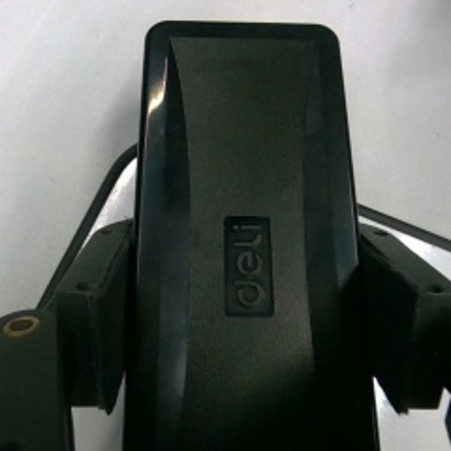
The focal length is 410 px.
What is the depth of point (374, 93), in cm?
13.5
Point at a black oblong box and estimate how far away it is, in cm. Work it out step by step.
Position in the image: (247, 233)
Edges: (136, 235), (356, 235)
Size in the image = 356 − 136 = 220 px
Actual size ≈ 4.3 cm
Depth = focal length × actual size / size in the image = 410 × 4.3 / 220 = 8.0 cm
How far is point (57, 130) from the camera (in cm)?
13.3
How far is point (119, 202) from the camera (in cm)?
12.3
